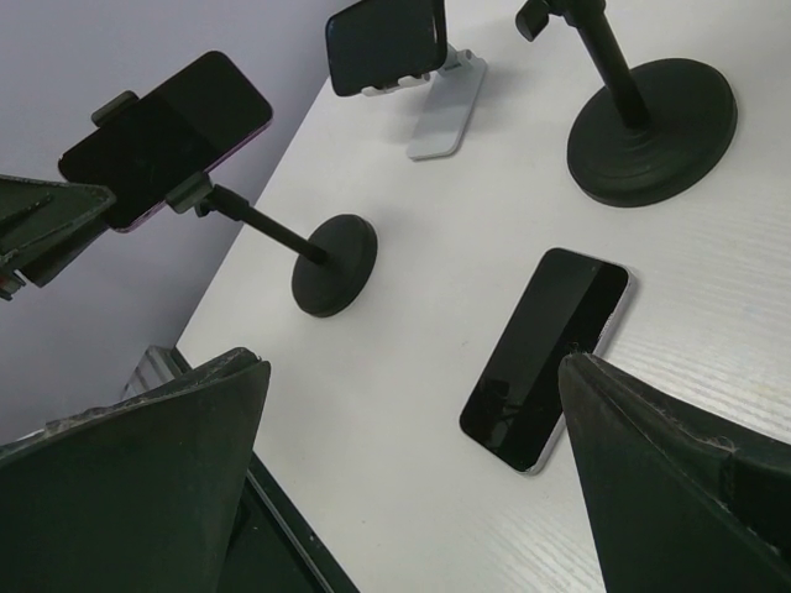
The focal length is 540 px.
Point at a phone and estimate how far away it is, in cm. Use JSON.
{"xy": [569, 311], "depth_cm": 35.0}
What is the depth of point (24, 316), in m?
0.661
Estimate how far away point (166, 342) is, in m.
0.781
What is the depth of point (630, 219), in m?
0.357
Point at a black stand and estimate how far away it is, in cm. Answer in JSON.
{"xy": [653, 132], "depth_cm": 35.1}
